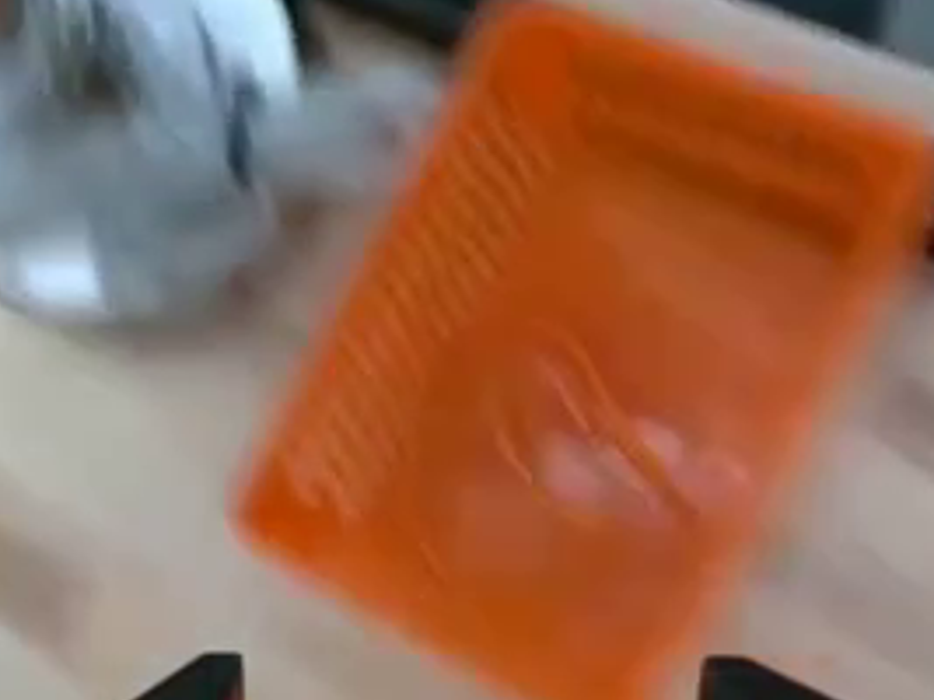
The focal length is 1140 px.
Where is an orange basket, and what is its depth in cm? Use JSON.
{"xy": [610, 320], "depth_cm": 31.3}
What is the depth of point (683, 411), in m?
0.304
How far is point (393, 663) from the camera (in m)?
0.324
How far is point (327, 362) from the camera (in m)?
0.282
